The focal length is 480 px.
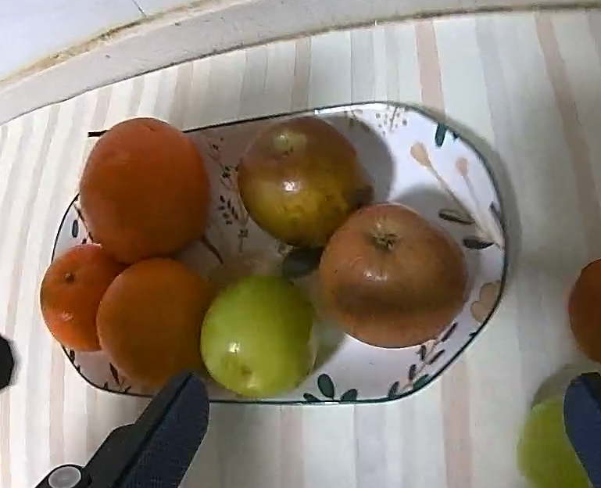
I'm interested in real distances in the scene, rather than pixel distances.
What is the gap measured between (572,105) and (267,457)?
0.862ft

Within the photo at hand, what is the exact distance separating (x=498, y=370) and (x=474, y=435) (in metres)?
0.034

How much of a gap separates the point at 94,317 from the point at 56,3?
0.762 ft

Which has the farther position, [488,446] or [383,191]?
[383,191]

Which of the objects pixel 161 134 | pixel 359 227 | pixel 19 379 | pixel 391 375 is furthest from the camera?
pixel 19 379

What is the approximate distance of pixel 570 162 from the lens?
23.5 cm

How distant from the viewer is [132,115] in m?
0.349

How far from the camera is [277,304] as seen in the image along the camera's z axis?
20.1 cm

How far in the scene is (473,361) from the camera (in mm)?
220

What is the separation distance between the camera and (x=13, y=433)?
0.297 meters

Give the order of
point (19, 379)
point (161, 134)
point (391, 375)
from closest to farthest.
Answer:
point (391, 375) → point (161, 134) → point (19, 379)

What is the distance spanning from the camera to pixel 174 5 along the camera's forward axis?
0.311 metres

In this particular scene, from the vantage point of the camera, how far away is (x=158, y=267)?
223mm

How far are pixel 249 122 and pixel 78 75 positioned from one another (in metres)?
0.191

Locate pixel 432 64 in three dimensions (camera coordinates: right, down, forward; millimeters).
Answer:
(80, -113, 281)

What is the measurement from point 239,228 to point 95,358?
0.117 metres

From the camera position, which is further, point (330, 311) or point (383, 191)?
point (383, 191)

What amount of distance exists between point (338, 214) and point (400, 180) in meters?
0.056

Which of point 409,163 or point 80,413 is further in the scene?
point 80,413

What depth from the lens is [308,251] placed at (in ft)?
0.847

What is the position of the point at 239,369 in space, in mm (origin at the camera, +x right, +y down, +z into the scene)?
(-26, 52, 196)

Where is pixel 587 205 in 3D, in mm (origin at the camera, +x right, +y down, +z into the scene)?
(151, -21, 225)

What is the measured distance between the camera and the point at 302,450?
23.3 cm
